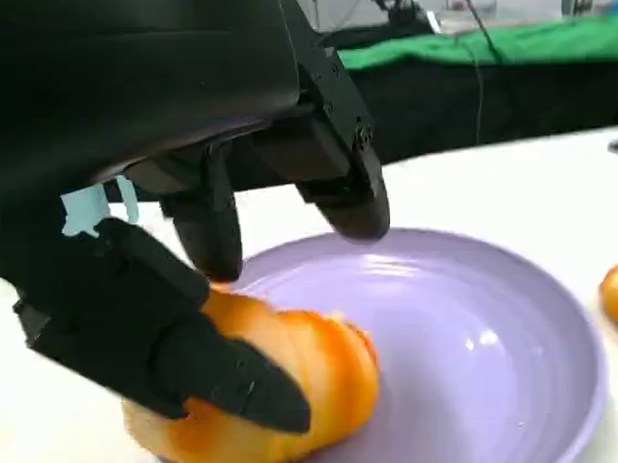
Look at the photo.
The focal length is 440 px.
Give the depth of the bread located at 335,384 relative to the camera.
It's about 16.0 cm away.

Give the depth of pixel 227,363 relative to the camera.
It's about 11.8 cm away.

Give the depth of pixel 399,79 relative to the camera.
It's about 73.9 cm away.

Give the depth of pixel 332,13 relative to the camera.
It's about 192.5 cm away.

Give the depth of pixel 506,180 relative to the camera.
It's about 41.8 cm away.

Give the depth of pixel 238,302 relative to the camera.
It's about 14.8 cm away.

